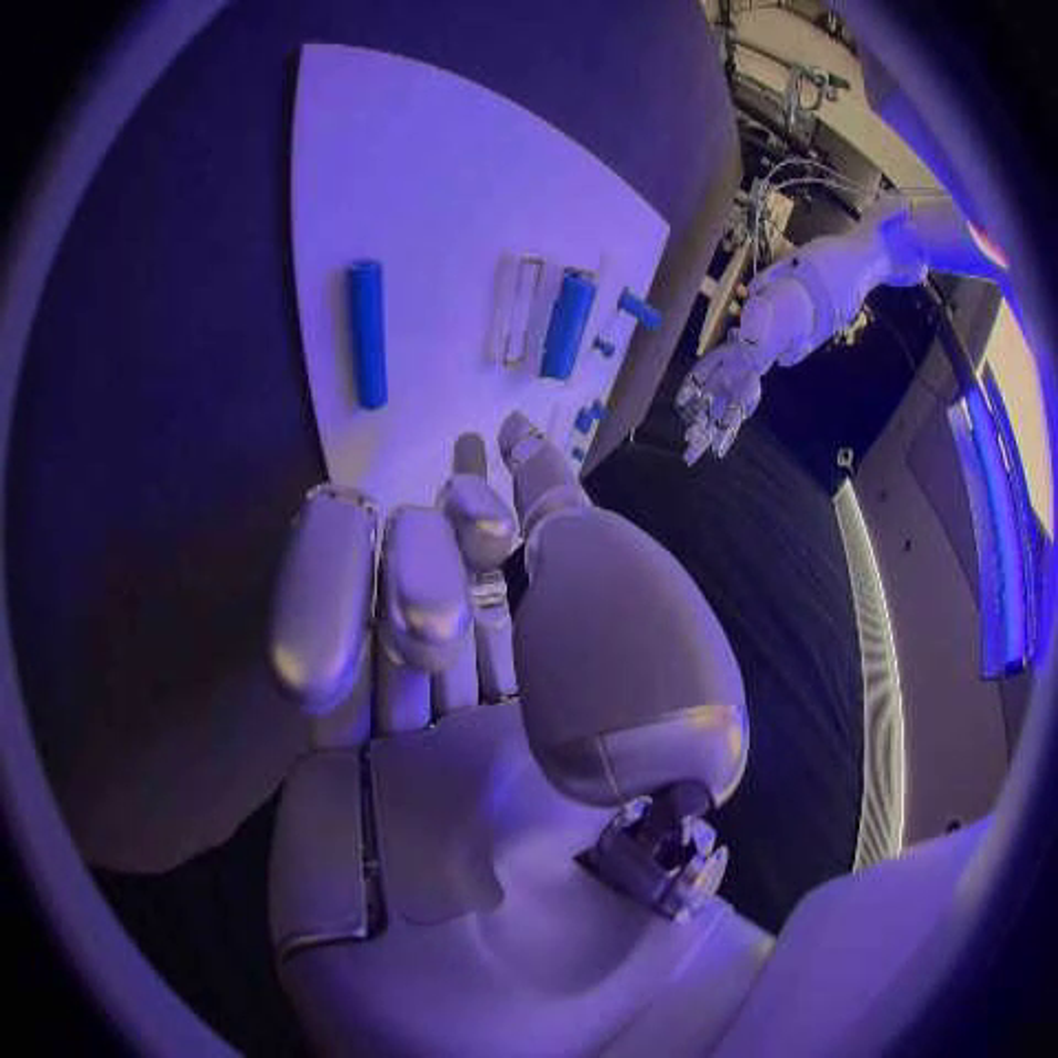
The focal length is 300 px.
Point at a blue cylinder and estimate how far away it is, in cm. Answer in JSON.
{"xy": [364, 276], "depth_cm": 8.5}
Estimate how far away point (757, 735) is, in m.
0.730
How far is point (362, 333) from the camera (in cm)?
9.8
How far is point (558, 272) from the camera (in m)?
0.188
